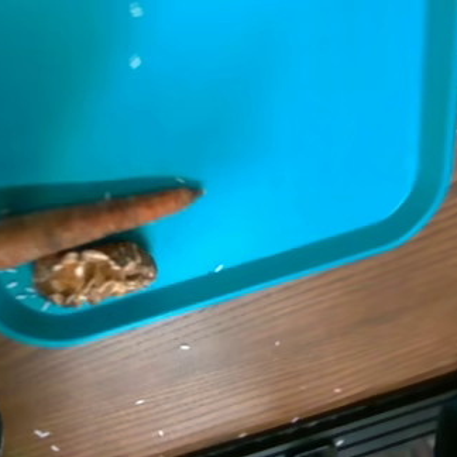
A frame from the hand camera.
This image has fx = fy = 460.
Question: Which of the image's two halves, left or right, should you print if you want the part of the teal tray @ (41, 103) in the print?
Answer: left

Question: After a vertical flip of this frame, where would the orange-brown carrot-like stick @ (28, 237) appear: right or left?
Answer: left

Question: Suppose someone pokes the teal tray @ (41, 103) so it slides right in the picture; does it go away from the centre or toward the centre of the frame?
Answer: toward the centre

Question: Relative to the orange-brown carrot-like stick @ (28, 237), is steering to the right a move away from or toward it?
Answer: away from

